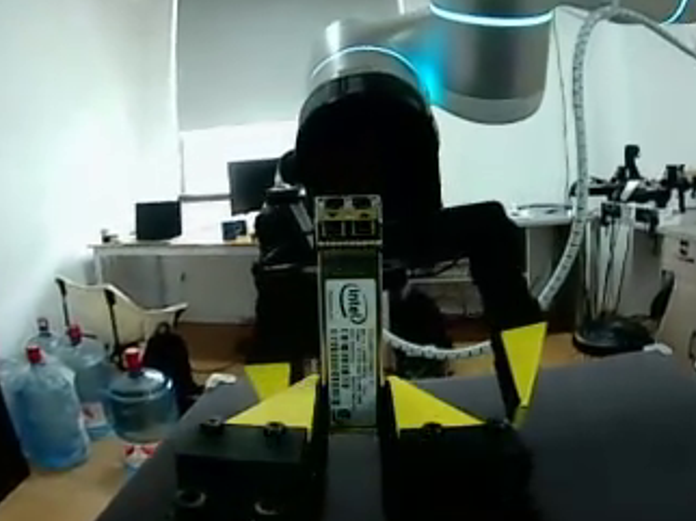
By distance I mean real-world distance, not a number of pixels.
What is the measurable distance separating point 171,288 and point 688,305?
3228mm

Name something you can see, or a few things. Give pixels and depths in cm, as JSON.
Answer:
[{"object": "optical module", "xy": [351, 303], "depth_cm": 11.0}]

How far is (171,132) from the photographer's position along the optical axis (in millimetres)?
3040

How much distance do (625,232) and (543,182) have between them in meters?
0.826

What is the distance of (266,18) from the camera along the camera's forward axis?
9.164 feet

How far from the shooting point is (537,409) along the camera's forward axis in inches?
19.54

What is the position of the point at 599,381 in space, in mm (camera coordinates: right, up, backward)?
(336, -172, -532)

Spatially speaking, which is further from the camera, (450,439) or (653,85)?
(653,85)

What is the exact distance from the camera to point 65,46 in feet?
6.834

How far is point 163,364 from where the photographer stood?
1.928m

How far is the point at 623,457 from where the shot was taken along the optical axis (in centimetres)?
36.7

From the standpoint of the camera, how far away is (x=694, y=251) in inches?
58.92

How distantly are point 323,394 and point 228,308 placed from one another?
10.514ft

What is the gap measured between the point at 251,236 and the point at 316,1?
1.671 metres

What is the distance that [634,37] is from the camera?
2464mm

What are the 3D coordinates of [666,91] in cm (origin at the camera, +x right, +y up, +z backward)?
(228.7, 113.2, -249.4)

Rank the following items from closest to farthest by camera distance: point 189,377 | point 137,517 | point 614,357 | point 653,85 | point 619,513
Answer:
point 619,513
point 137,517
point 614,357
point 189,377
point 653,85

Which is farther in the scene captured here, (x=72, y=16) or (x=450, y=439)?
(x=72, y=16)
